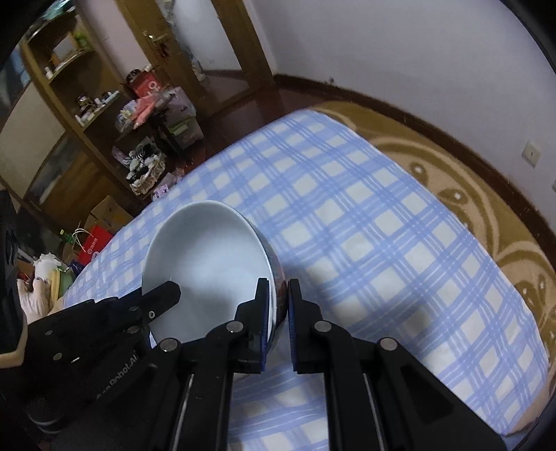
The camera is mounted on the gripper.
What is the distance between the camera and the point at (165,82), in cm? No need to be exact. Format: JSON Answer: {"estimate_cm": 123}
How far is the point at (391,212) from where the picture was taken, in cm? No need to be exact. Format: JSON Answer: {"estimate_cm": 24}
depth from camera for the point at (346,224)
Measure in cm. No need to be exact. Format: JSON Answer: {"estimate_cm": 25}
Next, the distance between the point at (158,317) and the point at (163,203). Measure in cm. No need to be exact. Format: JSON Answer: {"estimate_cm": 32}
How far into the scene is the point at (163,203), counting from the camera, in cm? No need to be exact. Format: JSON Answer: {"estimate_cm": 40}
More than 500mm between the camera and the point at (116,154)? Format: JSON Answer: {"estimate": true}
